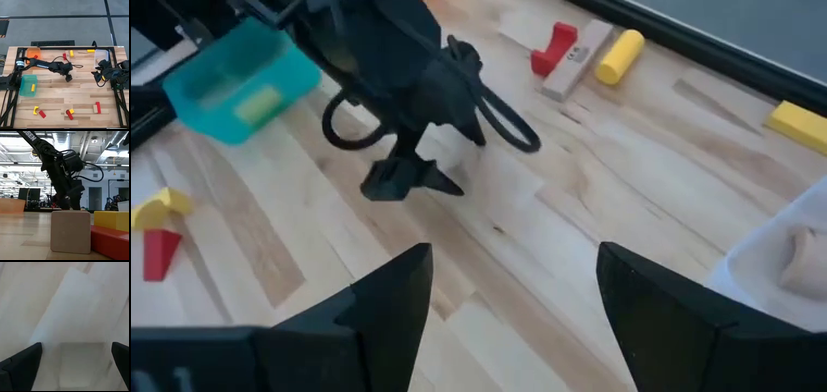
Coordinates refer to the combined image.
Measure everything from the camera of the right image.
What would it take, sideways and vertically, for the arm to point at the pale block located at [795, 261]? Needs 25.3 centimetres right and 9.8 centimetres down to point at the pale block located at [795, 261].
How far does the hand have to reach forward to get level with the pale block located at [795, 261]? 16.3 centimetres ahead.
